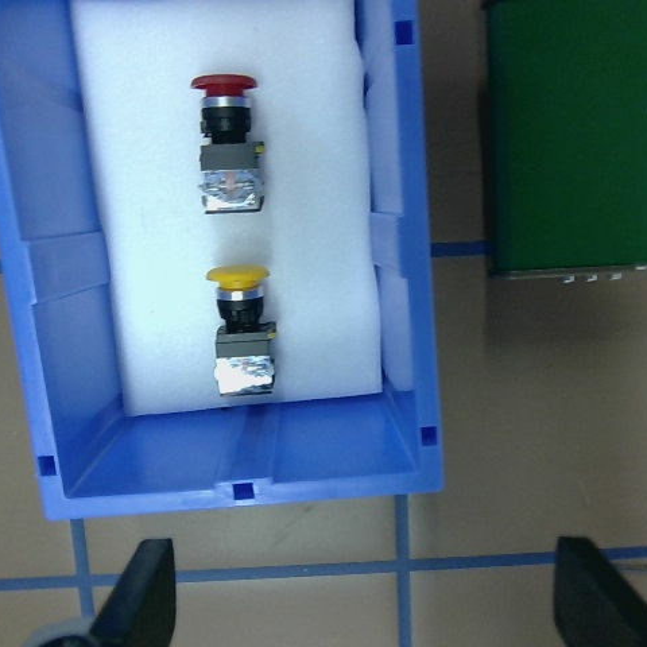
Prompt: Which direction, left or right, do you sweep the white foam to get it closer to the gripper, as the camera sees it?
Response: right

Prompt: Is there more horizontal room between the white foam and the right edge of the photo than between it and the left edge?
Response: yes

